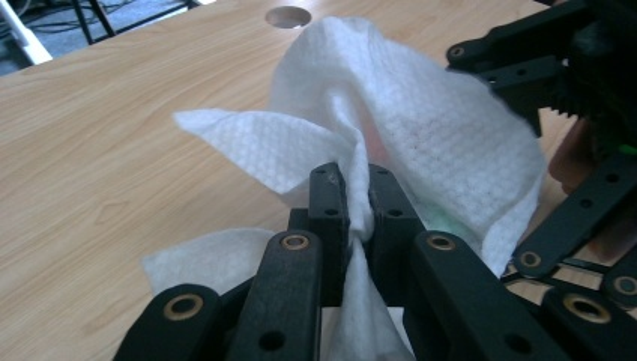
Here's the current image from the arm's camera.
Query: Say which is more distant from the camera: the spot at <415, 289> or the white wet wipe at <419, 136>.
Result: white wet wipe at <419, 136>
Query: What is the distance between the camera and the spot at <373, 74> in cm? Leave out the unit.
Result: 10.7
Query: Kindly provide the distance between the white wet wipe at <419, 136> and the spot at <526, 42>. Measure in cm. Leave out the unit.
Result: 7.2
Query: Which is closer to the camera if you compare the spot at <68, 266> and the spot at <526, 42>?
Result: spot at <526, 42>
Query: I need the depth offset of the spot at <200, 17> relative to the spot at <534, 78>, please. Measure in cm. Leave out the unit.
Result: 22.4
Query: What's the depth to the spot at <335, 69> in cm? Leave out the unit.
Result: 10.6
Query: So how far is the spot at <68, 266> from the spot at <373, 74> in cm? Leave out the unit.
Result: 18.7
